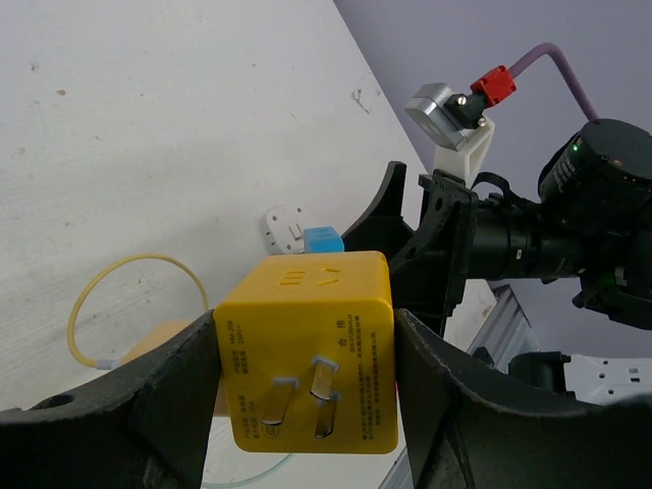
(1) What distance is there between pixel (580, 380) and pixel (7, 225)? I need it in centimetres.
Solution: Approx. 57.3 centimetres
(2) depth check: pixel (303, 333) beyond pixel (7, 225)?
Solution: No
(3) More than 24 centimetres between the camera and pixel (580, 380)?
Solution: Yes
(4) Would you say pixel (99, 471) sits under 3 centimetres away from the camera?
Solution: No
(5) Please tell me the depth of pixel (42, 309) as seen from the camera. I need it in centimetres.
Solution: Approx. 28.4 centimetres
